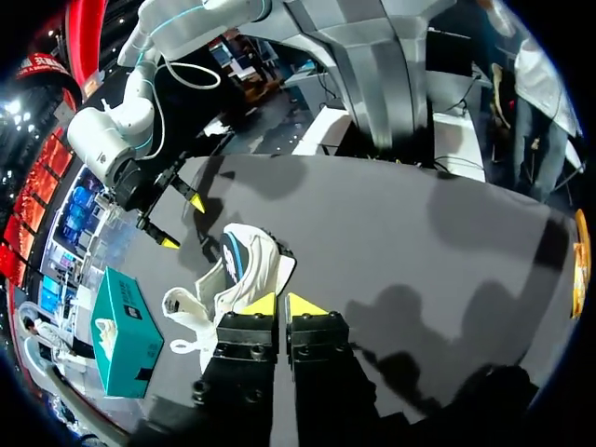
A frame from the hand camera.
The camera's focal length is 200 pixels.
Of the spot at x=222, y=148 and the spot at x=442, y=314, which lies nearer to the camera?
=> the spot at x=442, y=314
Which one's further back, the spot at x=302, y=90 or the spot at x=137, y=316?
=> the spot at x=302, y=90
The spot at x=442, y=314 to the spot at x=222, y=148, how far? I need it in cm.
=> 289.3 centimeters
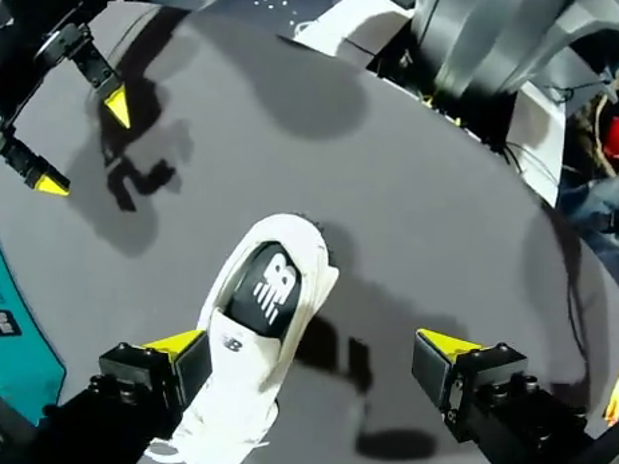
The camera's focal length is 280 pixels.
Of the spot at x=92, y=133 and the spot at x=443, y=399, which lies nearer to the camera?
=> the spot at x=443, y=399
Which one's further back, the spot at x=436, y=375 or the spot at x=487, y=340?
=> the spot at x=487, y=340
The spot at x=508, y=86 to the spot at x=173, y=277, how far? I need it in cm.
=> 79.1 centimeters
